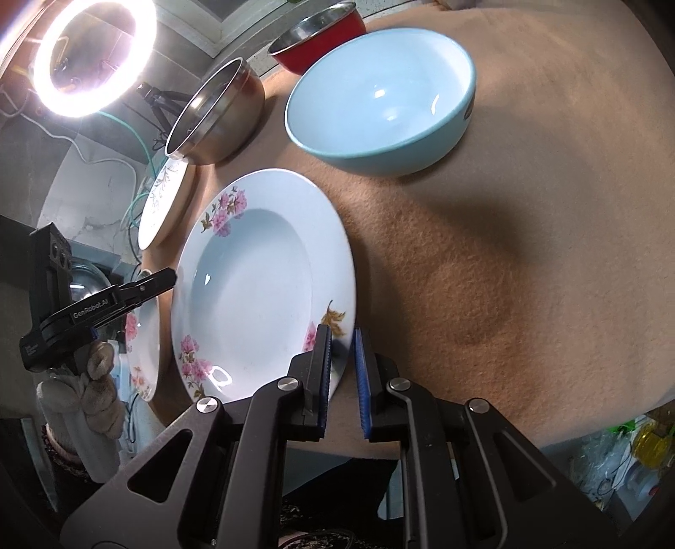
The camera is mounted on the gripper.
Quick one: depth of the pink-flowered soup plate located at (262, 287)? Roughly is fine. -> 18 centimeters
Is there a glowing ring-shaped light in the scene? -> Yes, there is
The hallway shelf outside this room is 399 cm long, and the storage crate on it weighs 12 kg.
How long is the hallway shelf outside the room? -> The hallway shelf is 399 cm long.
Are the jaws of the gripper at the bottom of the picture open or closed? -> Slightly open
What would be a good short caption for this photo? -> Gripper reaching for a floral plate
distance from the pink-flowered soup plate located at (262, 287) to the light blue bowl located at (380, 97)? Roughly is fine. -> 16 centimeters
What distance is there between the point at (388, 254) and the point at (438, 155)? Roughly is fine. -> 6 centimeters
